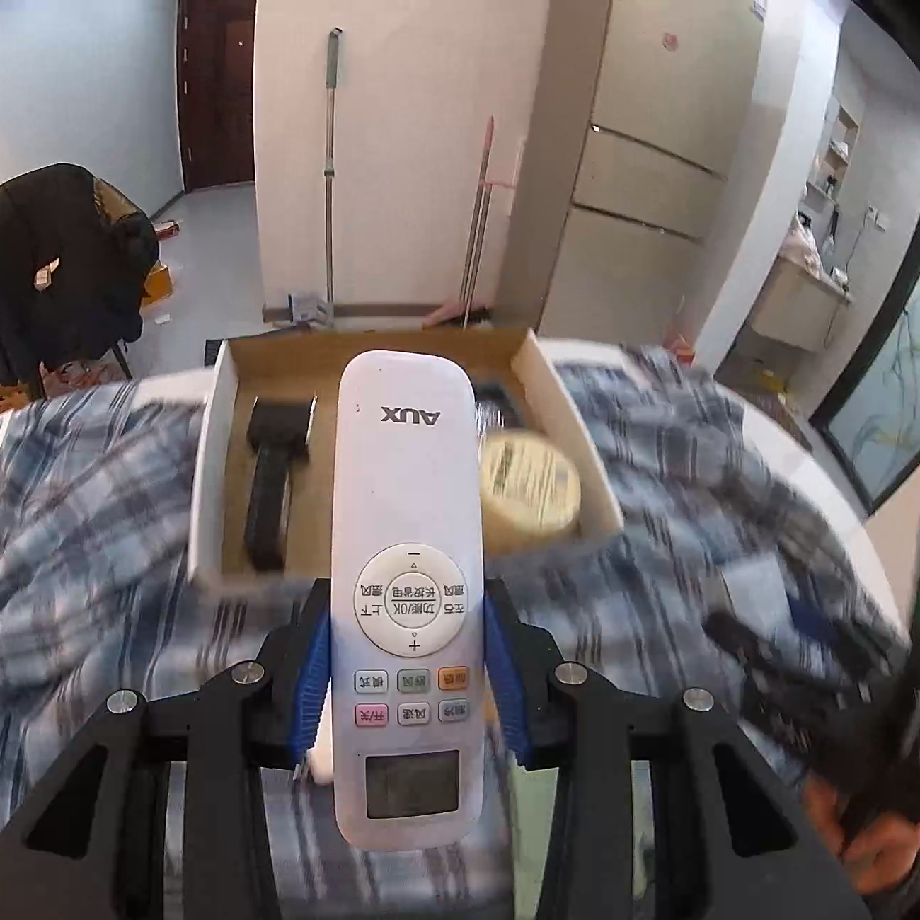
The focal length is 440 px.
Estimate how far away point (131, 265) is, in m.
0.978
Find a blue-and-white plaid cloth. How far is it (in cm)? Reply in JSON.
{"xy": [88, 605], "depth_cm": 19.1}
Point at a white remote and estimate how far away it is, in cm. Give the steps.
Position in the image: (407, 550)
Opposite edges: (331, 600), (482, 599)
Size in the image = √((482 - 331)² + (600 - 599)²) = 151 px
Real size ≈ 3.8 cm
Depth = focal length × real size / size in the image = 440 × 3.8 / 151 = 11.1 cm
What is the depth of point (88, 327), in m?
0.986
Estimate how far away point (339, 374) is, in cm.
33.0
